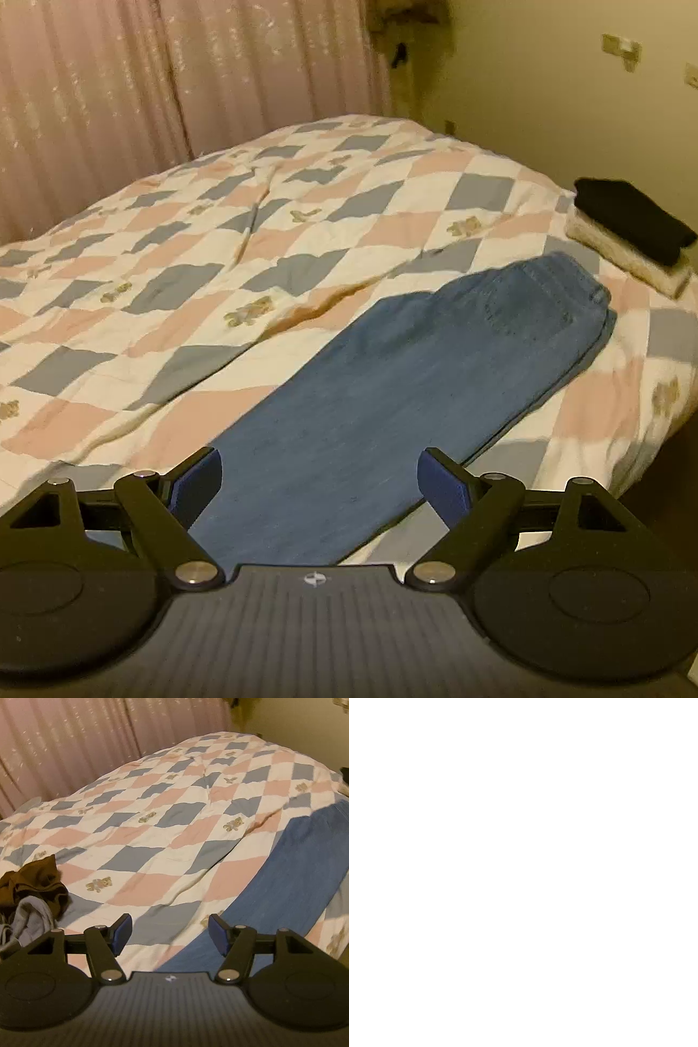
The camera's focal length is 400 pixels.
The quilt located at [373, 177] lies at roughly 92.9 cm from the camera.
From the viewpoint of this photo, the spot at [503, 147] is 171.9 cm away.
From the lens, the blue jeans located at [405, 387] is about 47.0 cm away.
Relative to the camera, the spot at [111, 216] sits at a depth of 100.2 cm.
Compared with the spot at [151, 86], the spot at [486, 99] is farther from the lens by 26.6 cm.
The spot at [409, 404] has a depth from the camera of 45.2 cm.
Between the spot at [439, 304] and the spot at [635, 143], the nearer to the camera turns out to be the spot at [439, 304].
